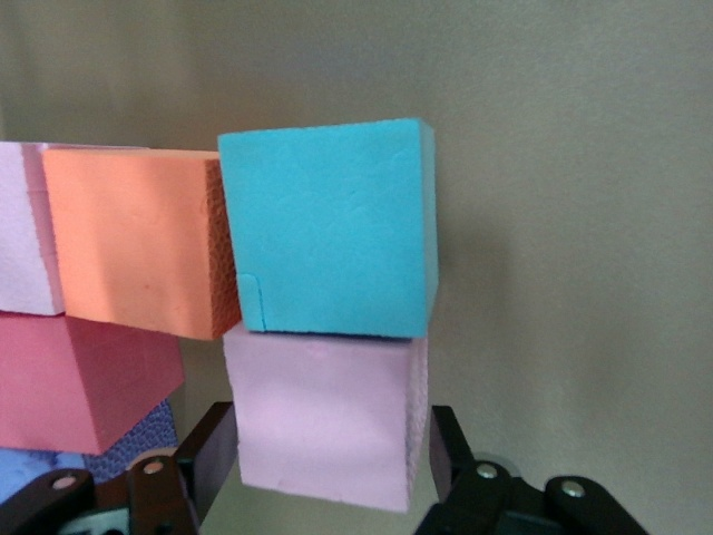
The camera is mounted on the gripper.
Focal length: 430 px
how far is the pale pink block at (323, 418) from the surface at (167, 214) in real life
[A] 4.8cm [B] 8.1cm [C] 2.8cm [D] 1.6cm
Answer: B
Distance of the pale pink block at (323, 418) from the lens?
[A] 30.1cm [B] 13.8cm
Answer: B
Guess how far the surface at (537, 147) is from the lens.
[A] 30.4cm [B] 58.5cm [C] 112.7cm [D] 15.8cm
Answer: D
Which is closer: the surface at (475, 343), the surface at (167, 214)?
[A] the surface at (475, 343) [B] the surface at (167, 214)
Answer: B
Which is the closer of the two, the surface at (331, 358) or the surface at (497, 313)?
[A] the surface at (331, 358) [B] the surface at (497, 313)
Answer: A
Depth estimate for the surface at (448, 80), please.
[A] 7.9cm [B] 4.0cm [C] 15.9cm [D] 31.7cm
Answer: C
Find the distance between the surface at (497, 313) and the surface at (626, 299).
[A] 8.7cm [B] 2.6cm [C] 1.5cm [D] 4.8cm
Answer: D
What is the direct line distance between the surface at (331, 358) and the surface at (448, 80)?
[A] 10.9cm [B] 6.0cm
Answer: A
